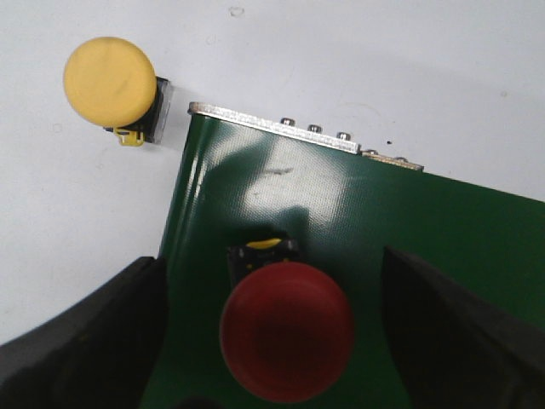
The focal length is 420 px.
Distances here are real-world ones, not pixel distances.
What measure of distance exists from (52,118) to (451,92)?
0.247 meters

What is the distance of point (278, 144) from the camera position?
0.630 ft

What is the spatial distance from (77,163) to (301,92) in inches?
5.57

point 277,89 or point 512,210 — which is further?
point 277,89

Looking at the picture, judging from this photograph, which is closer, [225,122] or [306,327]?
[306,327]

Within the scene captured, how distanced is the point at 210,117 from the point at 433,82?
0.524ft

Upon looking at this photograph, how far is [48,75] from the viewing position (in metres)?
0.248

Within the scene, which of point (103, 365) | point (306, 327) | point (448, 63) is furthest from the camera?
point (448, 63)

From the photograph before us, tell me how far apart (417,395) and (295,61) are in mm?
208

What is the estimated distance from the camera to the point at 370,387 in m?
0.199

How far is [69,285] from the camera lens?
0.820ft

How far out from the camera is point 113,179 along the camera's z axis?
25.2 centimetres

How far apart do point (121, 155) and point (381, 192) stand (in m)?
0.154

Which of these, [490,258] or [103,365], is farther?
[490,258]

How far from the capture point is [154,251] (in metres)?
0.255

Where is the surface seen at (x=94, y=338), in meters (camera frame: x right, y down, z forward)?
(-0.031, 0.027, 0.075)

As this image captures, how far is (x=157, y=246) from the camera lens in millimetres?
255

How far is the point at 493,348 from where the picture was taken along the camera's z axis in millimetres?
67

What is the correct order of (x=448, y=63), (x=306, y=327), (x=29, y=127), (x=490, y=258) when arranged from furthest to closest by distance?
(x=448, y=63)
(x=29, y=127)
(x=490, y=258)
(x=306, y=327)

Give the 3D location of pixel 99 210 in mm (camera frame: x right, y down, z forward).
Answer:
(-104, 14, 251)

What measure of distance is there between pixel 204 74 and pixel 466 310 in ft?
0.703

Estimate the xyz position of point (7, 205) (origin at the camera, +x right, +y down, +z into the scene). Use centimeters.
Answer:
(-15.4, 1.1, 24.6)

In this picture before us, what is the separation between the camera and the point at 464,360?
76 mm
